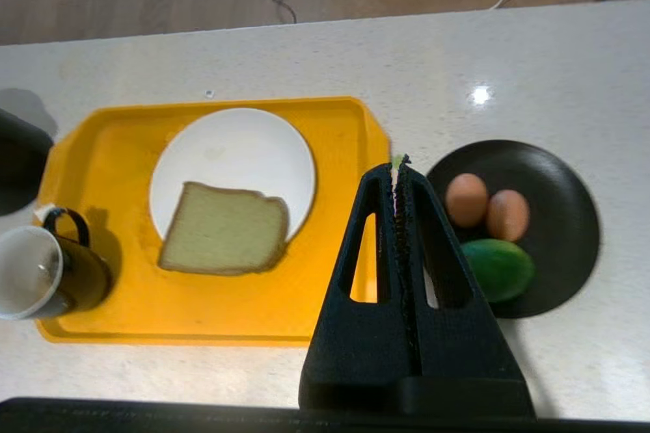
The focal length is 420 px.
If the photo were rotated 90 degrees counterclockwise, would the mug appear above or below the crust? -> Below
In a Ken Burns effect going from the crust to the mug, does the view drift left or right? -> Left
Sliding the yellow tray @ x=166, y=307 straight sideways out of the frame, which way is the longer trip, right or left? -> Right
